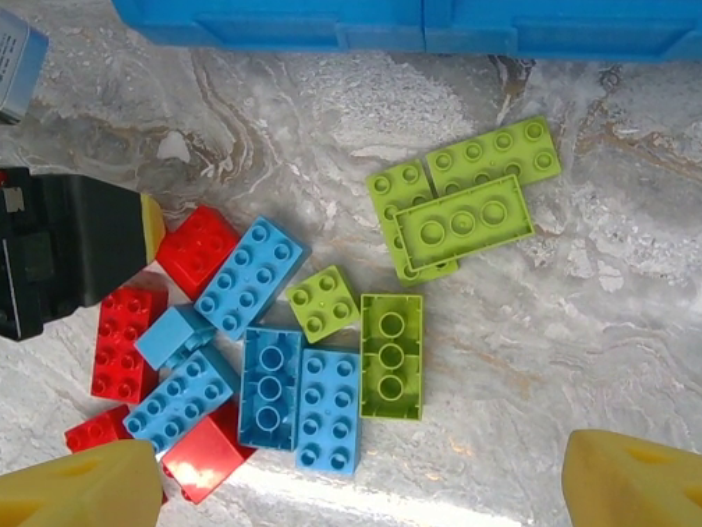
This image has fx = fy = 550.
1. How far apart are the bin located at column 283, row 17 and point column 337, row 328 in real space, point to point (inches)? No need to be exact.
roughly 6 in
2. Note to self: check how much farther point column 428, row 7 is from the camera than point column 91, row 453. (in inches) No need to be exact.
roughly 6 in
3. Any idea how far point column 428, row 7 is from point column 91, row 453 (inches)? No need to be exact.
roughly 9 in
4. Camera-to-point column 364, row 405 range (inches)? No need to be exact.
roughly 11 in
